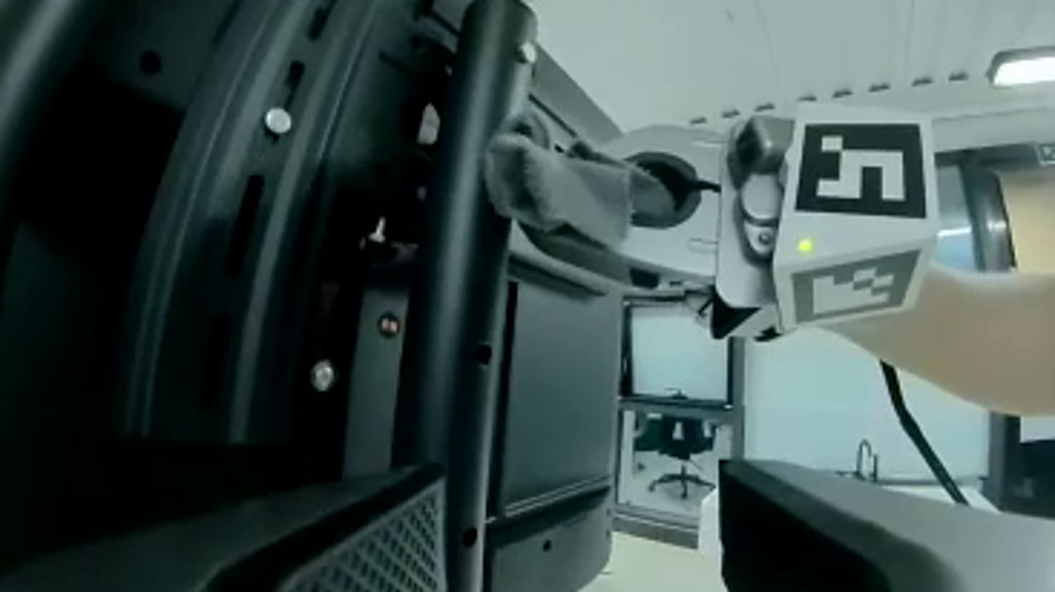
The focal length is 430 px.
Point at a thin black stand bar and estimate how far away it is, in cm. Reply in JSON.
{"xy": [444, 412], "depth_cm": 19.2}
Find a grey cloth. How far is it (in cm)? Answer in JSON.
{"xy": [590, 193], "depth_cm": 18.8}
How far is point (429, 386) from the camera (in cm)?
19.6
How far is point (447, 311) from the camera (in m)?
0.206
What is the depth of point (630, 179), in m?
0.210
